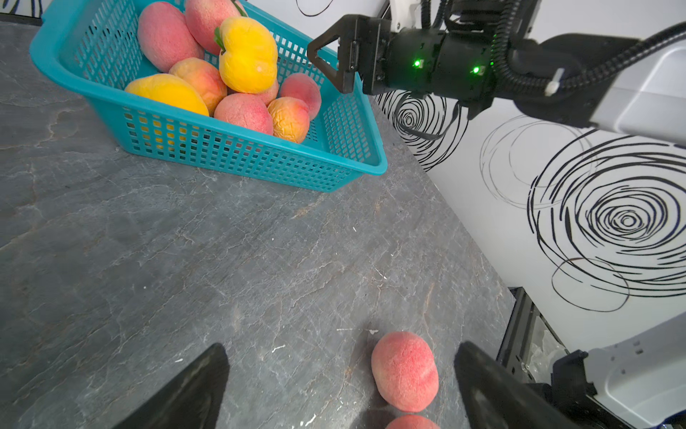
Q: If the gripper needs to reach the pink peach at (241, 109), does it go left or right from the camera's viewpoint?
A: left
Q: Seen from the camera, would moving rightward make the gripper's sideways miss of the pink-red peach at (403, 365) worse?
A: no
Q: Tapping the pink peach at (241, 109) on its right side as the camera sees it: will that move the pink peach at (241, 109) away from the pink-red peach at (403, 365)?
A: yes
